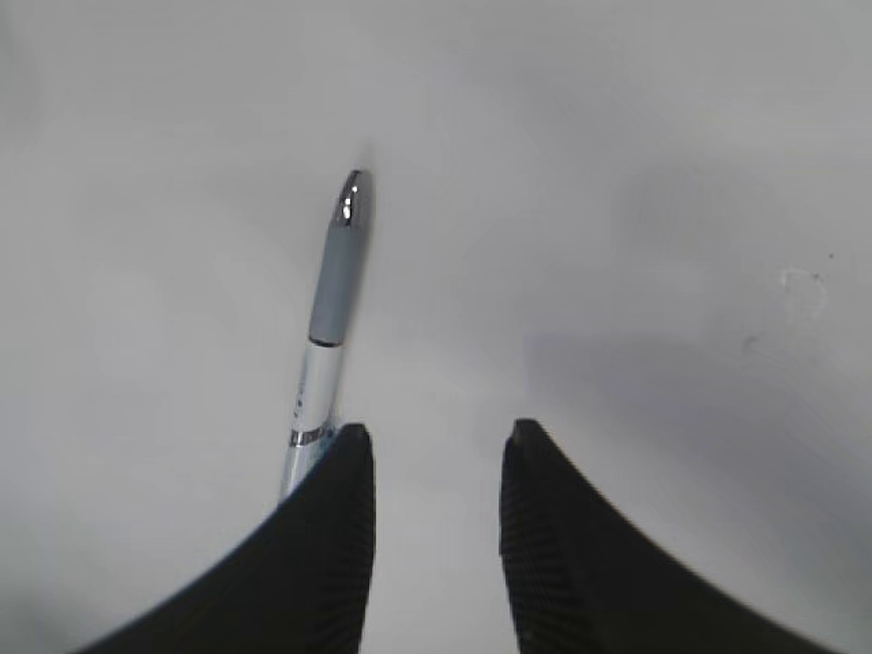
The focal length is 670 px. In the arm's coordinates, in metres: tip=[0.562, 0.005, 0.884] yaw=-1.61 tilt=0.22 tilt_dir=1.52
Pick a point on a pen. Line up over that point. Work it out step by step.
Pen: at (333, 293)
Going straight down, the gripper lands at: (491, 263)
Gap right in the image ≈ -0.047 m
Gap up in the image ≈ -0.010 m
Image right, in the arm's axes = (cos(yaw), sin(yaw)) = (cos(-1.61), sin(-1.61)) = (-0.039, -0.999)
Image up, in the arm's axes = (-sin(yaw), cos(yaw)) = (0.999, -0.039)
Move = gap right × image right + gap up × image up = -0.047 × (-0.039, -0.999) + (-0.010) × (0.999, -0.039) = (-0.008, 0.047) m
Target = tip + move = (0.562, 0.005) + (-0.008, 0.047) = (0.554, 0.052) m
Distance to move = √((-0.008)² + 0.047²) = 0.048 m
Already lined up (within 0.02 m)? 0.048 ≥ 0.02, so no
